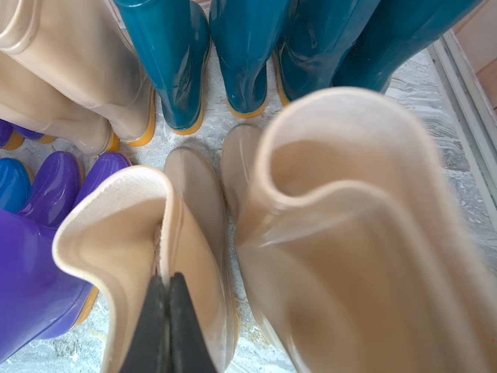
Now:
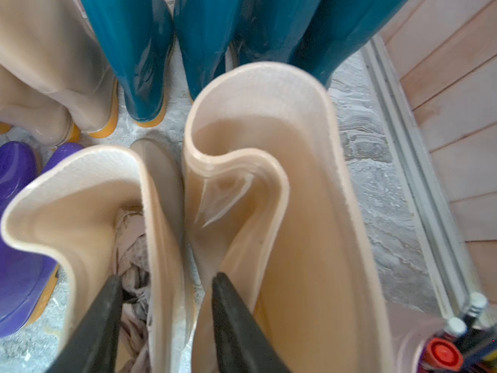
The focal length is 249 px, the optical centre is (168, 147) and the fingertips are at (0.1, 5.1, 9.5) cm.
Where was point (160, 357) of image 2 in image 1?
out of view
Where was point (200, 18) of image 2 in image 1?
[243, 26]
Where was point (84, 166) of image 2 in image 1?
[123, 186]
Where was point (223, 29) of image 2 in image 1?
[268, 36]
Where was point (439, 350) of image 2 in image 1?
out of view
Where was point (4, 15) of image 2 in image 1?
[53, 40]
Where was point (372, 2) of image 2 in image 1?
out of view
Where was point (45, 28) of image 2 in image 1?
[89, 47]
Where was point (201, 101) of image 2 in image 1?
[272, 132]
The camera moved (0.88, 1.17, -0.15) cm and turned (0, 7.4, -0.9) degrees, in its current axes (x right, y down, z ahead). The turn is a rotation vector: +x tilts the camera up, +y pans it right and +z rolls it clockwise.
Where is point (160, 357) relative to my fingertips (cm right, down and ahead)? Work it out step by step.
In image 1: out of view, so can't triangulate
Estimated depth ≈ 8.6 cm
Right of the camera ≈ -0.3 cm
Down from the camera ≈ 6.8 cm
From the fingertips = (right, down, depth) - fingertips = (-0.3, 6.8, 8.6) - (0.1, 5.1, 9.5) = (-0.4, 1.7, -0.9) cm
Would closing now pinch that exact spot? maybe
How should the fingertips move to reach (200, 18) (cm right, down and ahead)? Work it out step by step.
In image 1: (243, 26)
Lens distortion: small, but non-square pixels can throw off triangulation
Estimated depth ≈ 23.3 cm
Right of the camera ≈ 3.0 cm
Down from the camera ≈ -11.2 cm
From the fingertips = (right, down, depth) - fingertips = (3.0, -11.2, 23.3) - (0.1, 5.1, 9.5) = (2.9, -16.3, 13.8) cm
Would closing now pinch that exact spot? no
